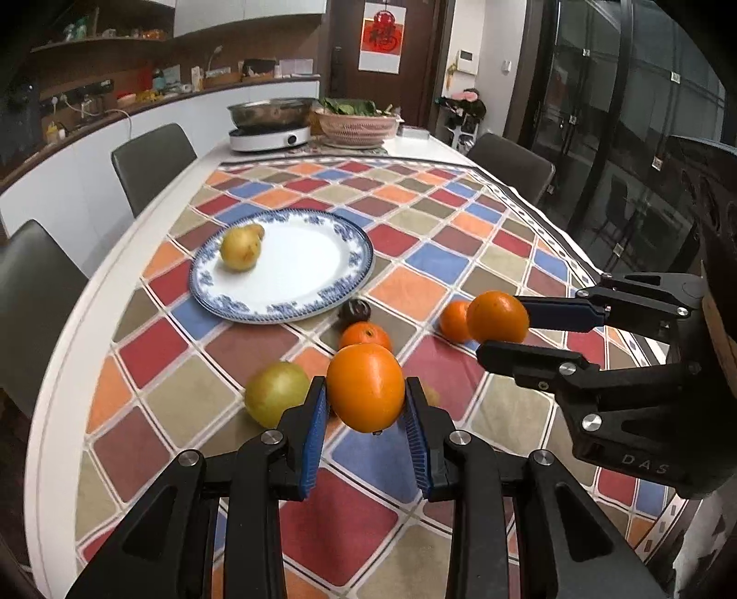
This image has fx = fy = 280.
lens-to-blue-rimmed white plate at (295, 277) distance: 29.9 cm.
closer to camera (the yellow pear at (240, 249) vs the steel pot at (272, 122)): The yellow pear.
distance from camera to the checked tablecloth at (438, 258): 35.1 cm.
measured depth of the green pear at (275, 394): 16.2 cm.
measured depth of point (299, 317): 24.6 cm.
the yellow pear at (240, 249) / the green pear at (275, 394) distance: 17.9 cm.
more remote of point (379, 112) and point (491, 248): Point (379, 112).
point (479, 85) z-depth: 157.6 cm.
